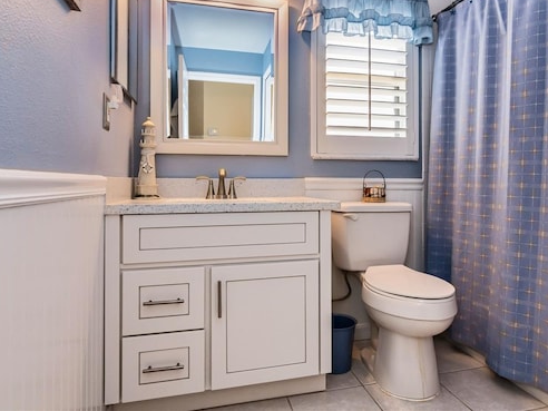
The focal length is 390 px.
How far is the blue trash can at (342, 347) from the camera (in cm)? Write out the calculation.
Edges: (344, 314), (343, 374)
True size ≈ 28.0 cm
Size in pixels = √((344 − 343)² + (374 − 314)²) = 60 px
Depth = focal length × true size ÷ size in pixels = 390 × 28.0 ÷ 60 = 182.0 cm
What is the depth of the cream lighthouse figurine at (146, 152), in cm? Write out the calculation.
Edges: (148, 116), (147, 197)
True size ≈ 37.6 cm
Size in pixels = √((148 − 147)² + (197 − 116)²) = 81 px
Depth = focal length × true size ÷ size in pixels = 390 × 37.6 ÷ 81 = 181.0 cm
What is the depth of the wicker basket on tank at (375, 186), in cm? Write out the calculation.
Edges: (374, 169), (374, 202)
True size ≈ 18.6 cm
Size in pixels = 202 − 169 = 33 px
Depth = focal length × true size ÷ size in pixels = 390 × 18.6 ÷ 33 = 219.8 cm
